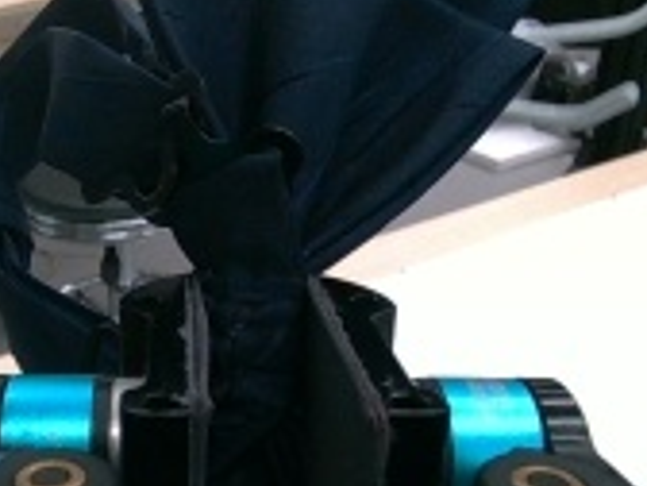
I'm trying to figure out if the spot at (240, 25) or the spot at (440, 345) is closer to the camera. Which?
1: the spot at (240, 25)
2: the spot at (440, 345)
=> 1
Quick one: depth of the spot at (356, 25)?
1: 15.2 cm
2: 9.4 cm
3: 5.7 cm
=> 2
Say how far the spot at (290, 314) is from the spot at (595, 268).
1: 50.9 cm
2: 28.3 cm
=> 1
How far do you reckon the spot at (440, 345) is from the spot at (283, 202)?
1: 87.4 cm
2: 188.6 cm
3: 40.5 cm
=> 3
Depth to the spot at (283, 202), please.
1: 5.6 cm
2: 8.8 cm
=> 2
